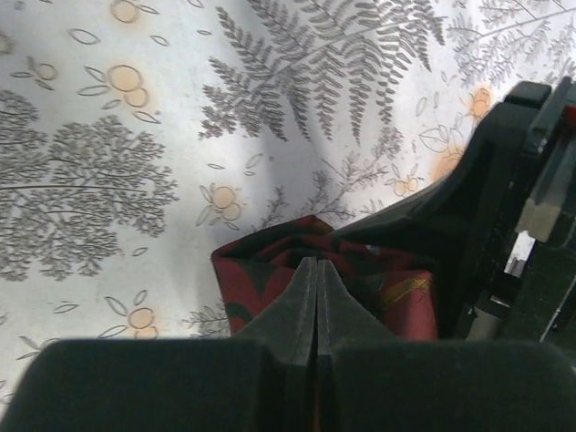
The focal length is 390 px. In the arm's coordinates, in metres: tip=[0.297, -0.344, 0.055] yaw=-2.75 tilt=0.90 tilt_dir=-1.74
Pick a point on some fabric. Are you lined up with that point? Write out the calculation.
Fabric: at (163, 122)
Spot straight below the gripper: (276, 249)
Offset right in the picture ≈ -0.043 m
Offset up in the picture ≈ 0.055 m
Picture right, in the arm's axes = (cos(yaw), sin(yaw)) = (cos(-2.75), sin(-2.75)) = (-0.924, -0.382)
Picture up, in the arm's axes = (-sin(yaw), cos(yaw)) = (0.382, -0.924)
Move = offset right · picture right + offset up · picture up = -0.043 · (-0.924, -0.382) + 0.055 · (0.382, -0.924) = (0.061, -0.034) m
Goal = tip + move = (0.297, -0.344) + (0.061, -0.034) = (0.358, -0.378) m
Length of the move = √(0.061² + (-0.034)²) = 0.070 m
Lined up (within 0.02 m)? 0.070 ≥ 0.02, so no
